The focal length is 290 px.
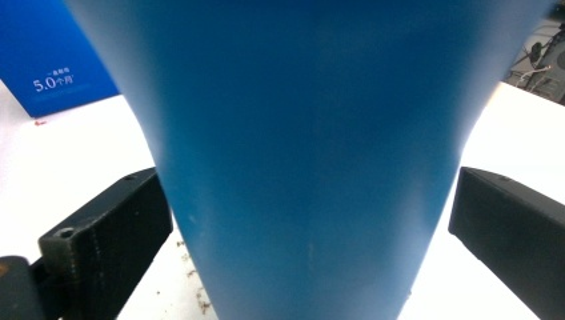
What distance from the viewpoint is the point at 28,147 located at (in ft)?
0.825

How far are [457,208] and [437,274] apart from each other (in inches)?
3.18

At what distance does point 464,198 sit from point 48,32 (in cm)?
33.0

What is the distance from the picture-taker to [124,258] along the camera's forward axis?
0.236ft

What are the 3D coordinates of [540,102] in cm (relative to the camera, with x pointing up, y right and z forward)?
(5.2, 23.3, 25.9)

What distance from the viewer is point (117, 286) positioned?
69 mm

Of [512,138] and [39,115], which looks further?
[39,115]

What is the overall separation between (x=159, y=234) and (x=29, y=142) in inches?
10.01

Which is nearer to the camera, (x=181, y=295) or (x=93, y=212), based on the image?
(x=93, y=212)

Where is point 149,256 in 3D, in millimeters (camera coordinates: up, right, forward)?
(-28, -39, 84)

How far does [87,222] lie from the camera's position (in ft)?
0.201

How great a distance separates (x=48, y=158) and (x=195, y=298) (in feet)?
0.619

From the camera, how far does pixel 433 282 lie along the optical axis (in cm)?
14.9

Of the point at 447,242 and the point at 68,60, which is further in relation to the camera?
the point at 68,60

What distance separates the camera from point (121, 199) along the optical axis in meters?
0.072

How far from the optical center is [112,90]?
0.302 metres

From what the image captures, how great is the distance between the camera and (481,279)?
0.149 metres
